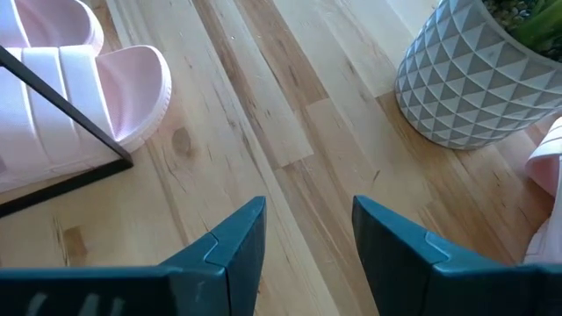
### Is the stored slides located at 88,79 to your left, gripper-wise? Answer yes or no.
yes

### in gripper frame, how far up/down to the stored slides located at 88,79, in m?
up: 0.036 meters

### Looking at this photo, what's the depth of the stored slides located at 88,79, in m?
0.219 meters

